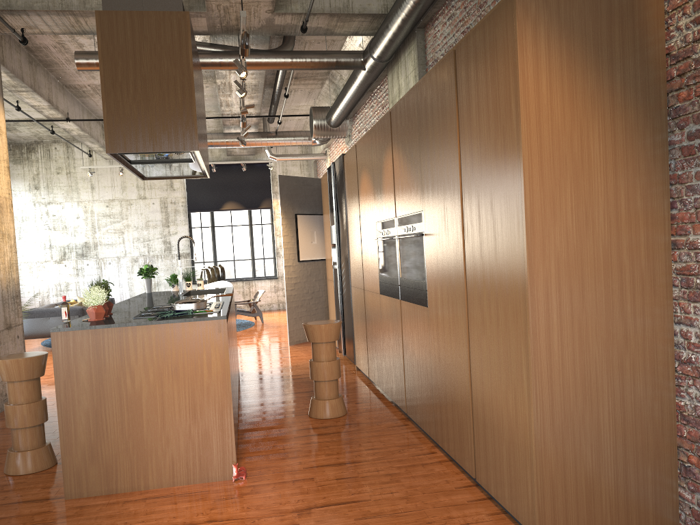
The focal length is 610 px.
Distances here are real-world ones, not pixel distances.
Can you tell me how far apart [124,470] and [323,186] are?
6840mm

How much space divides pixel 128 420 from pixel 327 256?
6384 mm

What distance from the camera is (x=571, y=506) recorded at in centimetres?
331

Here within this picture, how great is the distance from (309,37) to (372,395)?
20.6 feet

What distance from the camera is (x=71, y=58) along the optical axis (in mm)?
10465

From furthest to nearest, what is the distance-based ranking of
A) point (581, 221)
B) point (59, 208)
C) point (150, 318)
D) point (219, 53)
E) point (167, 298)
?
1. point (59, 208)
2. point (219, 53)
3. point (167, 298)
4. point (150, 318)
5. point (581, 221)

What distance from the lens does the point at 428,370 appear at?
201 inches

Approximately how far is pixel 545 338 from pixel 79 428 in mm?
3332

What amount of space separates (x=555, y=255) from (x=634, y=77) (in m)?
1.06

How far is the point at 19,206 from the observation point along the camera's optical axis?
17.0 metres

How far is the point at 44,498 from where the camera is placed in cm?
447

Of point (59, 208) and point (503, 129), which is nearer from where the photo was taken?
point (503, 129)

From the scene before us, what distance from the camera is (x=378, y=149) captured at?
633cm

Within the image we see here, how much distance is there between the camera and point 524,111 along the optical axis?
3.17 meters

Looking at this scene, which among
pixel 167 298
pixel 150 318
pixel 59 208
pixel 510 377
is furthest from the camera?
pixel 59 208

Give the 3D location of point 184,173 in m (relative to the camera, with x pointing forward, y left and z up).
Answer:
(5.81, 1.59, 1.04)

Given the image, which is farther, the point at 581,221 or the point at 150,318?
the point at 150,318

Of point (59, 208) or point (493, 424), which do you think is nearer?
point (493, 424)

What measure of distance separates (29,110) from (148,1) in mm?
11081

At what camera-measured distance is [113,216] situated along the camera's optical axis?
17.5m

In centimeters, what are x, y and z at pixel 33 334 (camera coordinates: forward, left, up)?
(1249, 652, -108)

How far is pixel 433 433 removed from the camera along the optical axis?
5.08 meters

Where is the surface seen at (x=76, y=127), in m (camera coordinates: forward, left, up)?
(13.05, 5.88, 3.33)
